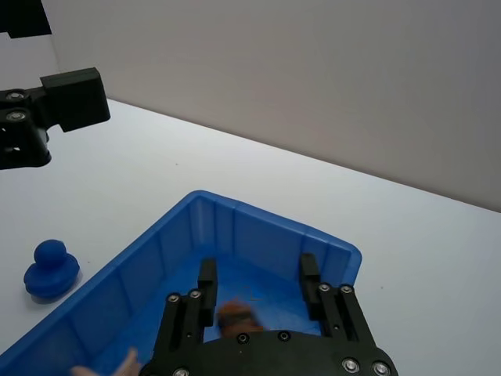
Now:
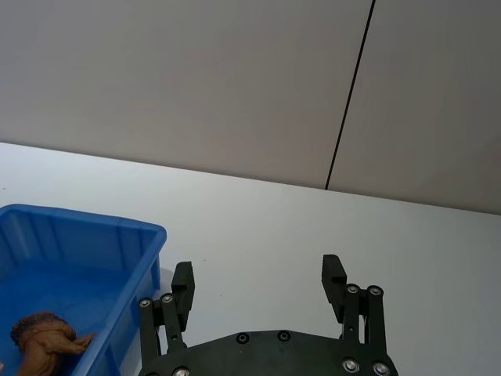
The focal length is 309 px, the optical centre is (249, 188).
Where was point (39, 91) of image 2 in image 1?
[213, 71]
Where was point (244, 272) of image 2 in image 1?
[434, 315]
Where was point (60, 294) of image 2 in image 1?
[233, 292]
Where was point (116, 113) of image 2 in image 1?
[284, 99]
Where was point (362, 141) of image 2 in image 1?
out of view
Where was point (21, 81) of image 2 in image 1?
[199, 61]
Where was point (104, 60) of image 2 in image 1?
[284, 42]
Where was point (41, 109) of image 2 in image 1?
[211, 89]
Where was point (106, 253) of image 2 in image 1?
[281, 259]
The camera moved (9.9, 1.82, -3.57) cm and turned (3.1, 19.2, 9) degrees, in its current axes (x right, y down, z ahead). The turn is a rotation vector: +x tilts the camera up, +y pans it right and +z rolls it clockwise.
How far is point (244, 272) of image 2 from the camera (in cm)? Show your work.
In image 1: (434, 315)
Lens distortion: small
Without the rotation = (434, 315) rotated by (-3.1, -19.2, -9) degrees = (331, 297)
Parallax in x = 331 - 244 = 87 px
Pixels from centre = 331 - 249 = 82 px
Depth = (focal length * move right - pixels from centre * move ahead) / parallax = (309 * 9.9 - 82 * (-3.57)) / 87 = (3059.1 - (-292.74)) / 87 = 3351.84 / 87 = 38.5 cm
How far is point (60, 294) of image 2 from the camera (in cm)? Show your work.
In image 1: (233, 292)
Lens distortion: small
Without the rotation = (233, 292) rotated by (-3.1, -19.2, -9) degrees = (142, 329)
Parallax in x = 142 - 60 = 82 px
Pixels from centre = 142 - 249 = -107 px
Depth = (focal length * move right - pixels from centre * move ahead) / parallax = (309 * 9.9 - (-107) * (-3.57)) / 82 = (3059.1 - 381.99) / 82 = 2677.11 / 82 = 32.6 cm
